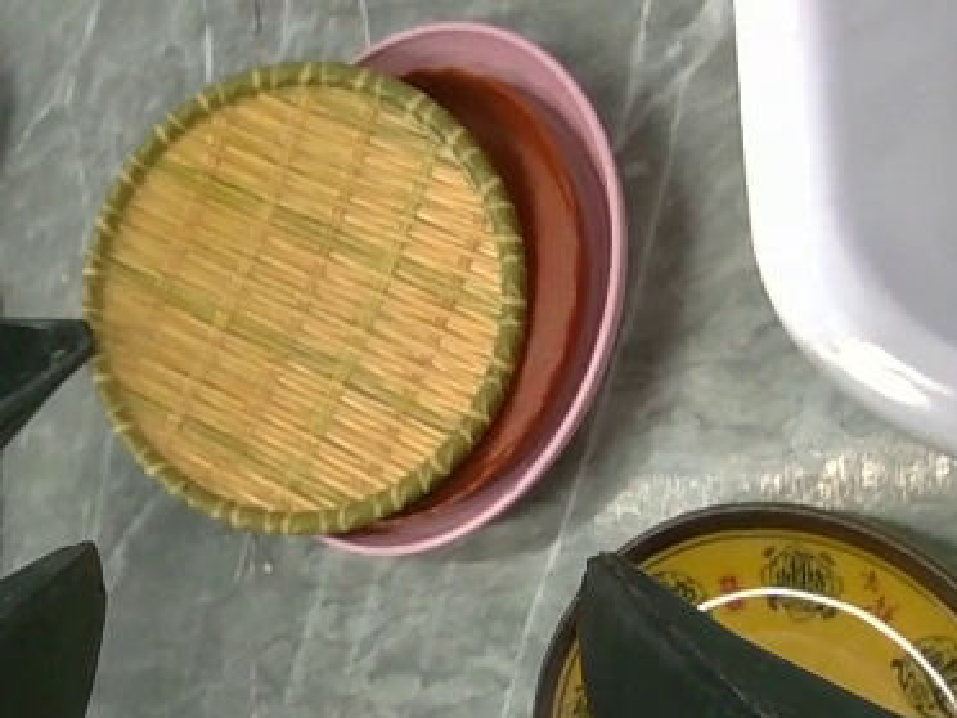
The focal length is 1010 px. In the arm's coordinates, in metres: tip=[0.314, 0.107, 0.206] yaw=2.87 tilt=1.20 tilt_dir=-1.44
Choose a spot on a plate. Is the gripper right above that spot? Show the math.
Plate: pixel (809, 582)
Going straight down, the gripper lands at: (824, 587)
Offset right in the picture ~ -0.004 m
Offset up in the picture ~ 0.001 m
Picture right, in the arm's axes = (cos(yaw), sin(yaw)) = (cos(2.87), sin(2.87)) = (-0.963, 0.268)
Picture up, in the arm's axes = (-sin(yaw), cos(yaw)) = (-0.268, -0.963)
Move = offset right * picture right + offset up * picture up = -0.004 * (-0.963, 0.268) + 0.001 * (-0.268, -0.963) = (0.004, -0.002) m
New position = tip + move = (0.314, 0.107) + (0.004, -0.002) = (0.318, 0.105) m
Distance to move = sqrt(0.004**2 + (-0.002)**2) = 0.004 m
Lined up (within 0.02 m)? 0.004 < 0.02, so yes
